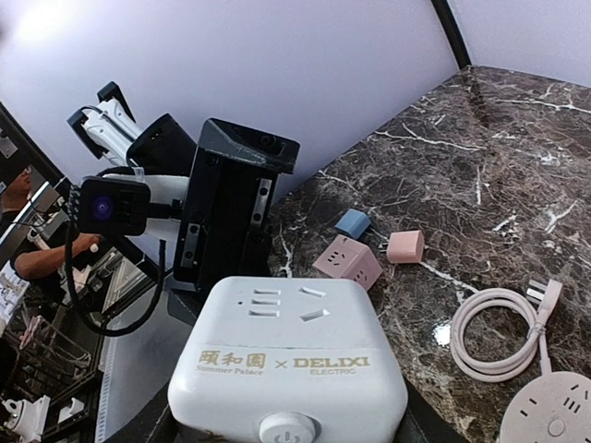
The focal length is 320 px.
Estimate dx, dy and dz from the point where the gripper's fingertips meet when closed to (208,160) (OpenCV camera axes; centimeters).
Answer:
(-5.2, -9.3, 10.9)

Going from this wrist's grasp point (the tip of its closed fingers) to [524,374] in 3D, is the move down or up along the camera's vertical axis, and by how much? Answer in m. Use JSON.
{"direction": "down", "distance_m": 0.093}

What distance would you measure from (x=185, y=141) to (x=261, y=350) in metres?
0.249

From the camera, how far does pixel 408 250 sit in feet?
1.256

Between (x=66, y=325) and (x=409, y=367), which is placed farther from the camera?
(x=66, y=325)

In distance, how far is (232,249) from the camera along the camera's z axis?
0.756ft

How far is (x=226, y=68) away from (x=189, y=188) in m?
0.500

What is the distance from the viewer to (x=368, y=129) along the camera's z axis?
74.7 cm

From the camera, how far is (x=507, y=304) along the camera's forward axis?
0.895 feet

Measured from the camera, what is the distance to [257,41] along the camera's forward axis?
1.939 feet

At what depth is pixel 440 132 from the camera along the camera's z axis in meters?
0.556

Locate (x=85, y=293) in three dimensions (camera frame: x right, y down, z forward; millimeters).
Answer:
(-822, 292, 1092)

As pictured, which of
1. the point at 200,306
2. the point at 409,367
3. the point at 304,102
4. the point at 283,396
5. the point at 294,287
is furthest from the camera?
the point at 304,102

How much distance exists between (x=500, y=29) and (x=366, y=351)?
80.9 centimetres

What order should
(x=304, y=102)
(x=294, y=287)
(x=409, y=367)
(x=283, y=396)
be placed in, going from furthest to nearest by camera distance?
(x=304, y=102) → (x=409, y=367) → (x=294, y=287) → (x=283, y=396)

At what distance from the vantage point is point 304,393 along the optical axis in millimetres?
63

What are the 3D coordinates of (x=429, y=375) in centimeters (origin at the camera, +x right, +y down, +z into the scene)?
(14.9, 15.9, 28.1)

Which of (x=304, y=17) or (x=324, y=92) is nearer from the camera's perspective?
(x=304, y=17)

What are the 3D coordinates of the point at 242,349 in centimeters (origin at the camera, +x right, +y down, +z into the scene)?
(-1.1, 3.1, 7.2)

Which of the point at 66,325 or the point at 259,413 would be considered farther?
the point at 66,325

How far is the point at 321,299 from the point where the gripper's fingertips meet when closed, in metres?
0.030

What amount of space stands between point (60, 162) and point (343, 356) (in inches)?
29.29

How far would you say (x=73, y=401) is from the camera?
571 millimetres

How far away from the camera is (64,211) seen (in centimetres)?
73.0

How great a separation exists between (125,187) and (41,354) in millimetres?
3051

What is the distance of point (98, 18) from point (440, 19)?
2.706 feet

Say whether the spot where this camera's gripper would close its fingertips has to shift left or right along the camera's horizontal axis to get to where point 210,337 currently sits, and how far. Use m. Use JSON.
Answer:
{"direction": "left", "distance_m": 0.020}
